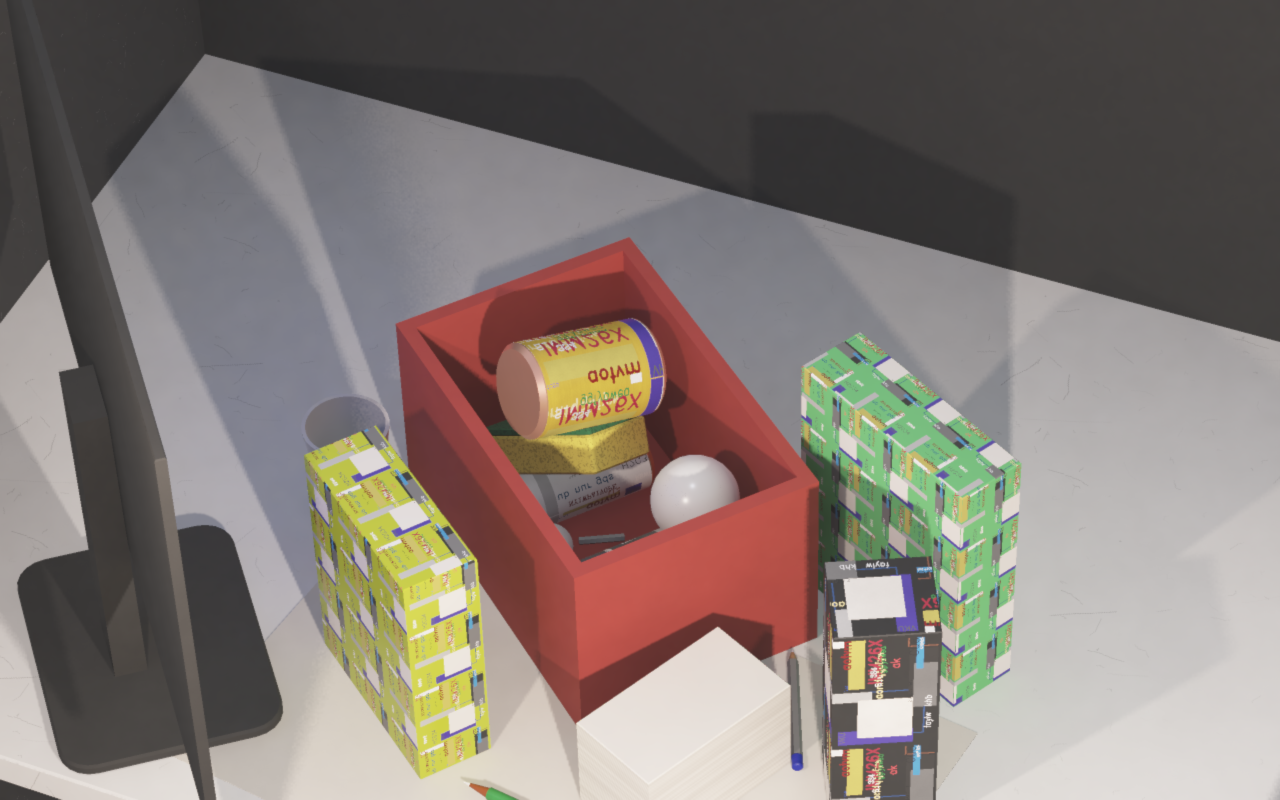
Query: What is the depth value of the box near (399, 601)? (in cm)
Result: 302 centimetres
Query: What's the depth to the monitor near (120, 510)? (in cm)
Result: 309 centimetres
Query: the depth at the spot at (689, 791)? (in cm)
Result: 307 centimetres
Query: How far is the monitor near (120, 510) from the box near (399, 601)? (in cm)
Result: 23 centimetres
